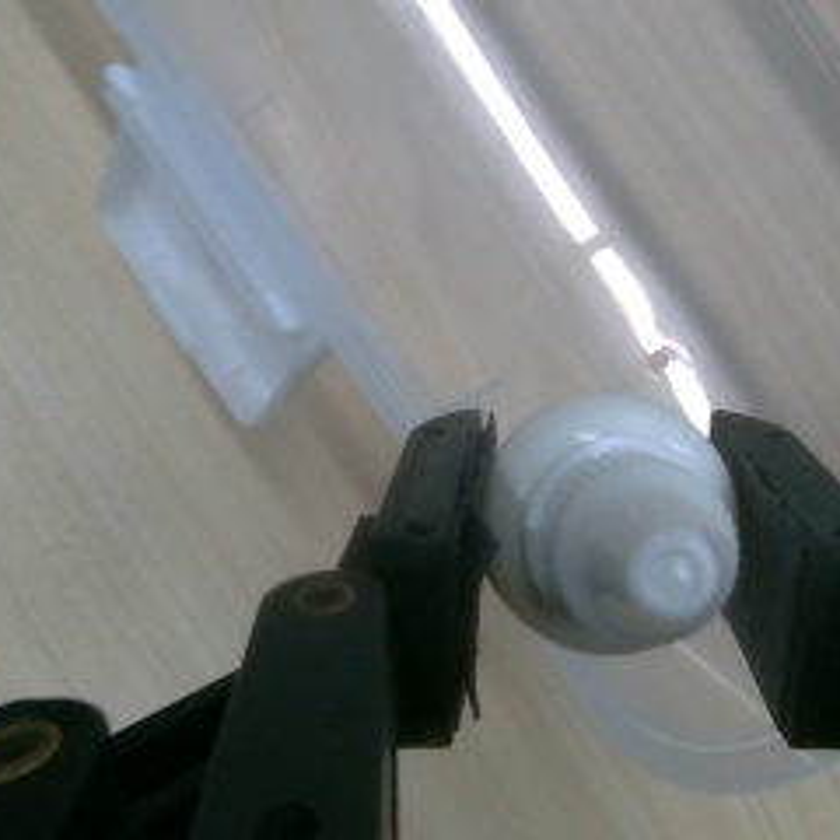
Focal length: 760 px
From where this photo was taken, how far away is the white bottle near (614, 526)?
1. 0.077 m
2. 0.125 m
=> 1. 0.077 m
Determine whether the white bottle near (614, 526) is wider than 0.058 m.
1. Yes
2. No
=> 2. No
